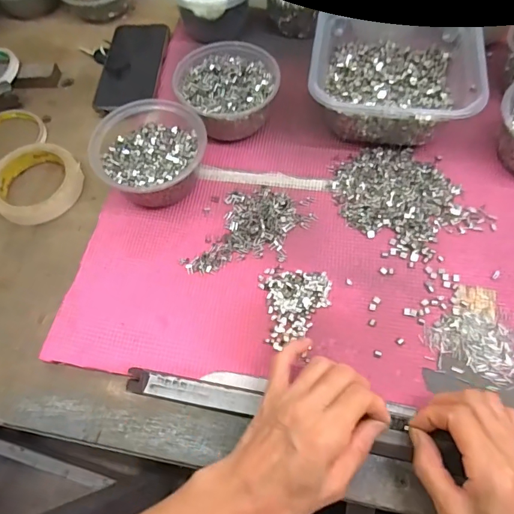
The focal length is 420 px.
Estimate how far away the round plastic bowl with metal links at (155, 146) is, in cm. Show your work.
Opposite edges: (88, 149), (206, 149)
Physical span: about 12.6 cm
Span in pixels = 206 - 88 = 118 px
Depth = focal length * physical span / span in pixels = 420 * 12.6 / 118 = 44.8 cm
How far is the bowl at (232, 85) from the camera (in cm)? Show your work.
Opposite edges: (171, 83), (280, 83)
Physical span: about 12.6 cm
Span in pixels = 280 - 171 = 109 px
Depth = focal length * physical span / span in pixels = 420 * 12.6 / 109 = 48.6 cm
